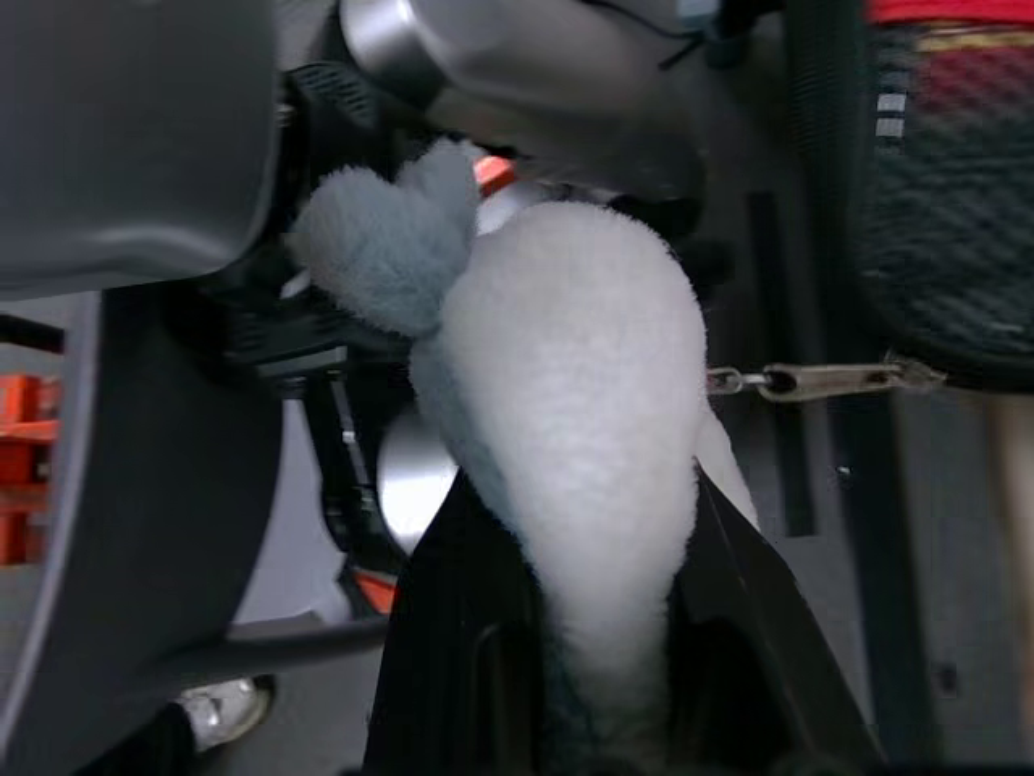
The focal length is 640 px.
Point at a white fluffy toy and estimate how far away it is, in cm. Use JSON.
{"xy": [567, 437], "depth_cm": 6.2}
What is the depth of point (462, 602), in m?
0.06
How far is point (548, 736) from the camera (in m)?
0.07
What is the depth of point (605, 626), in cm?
6.4
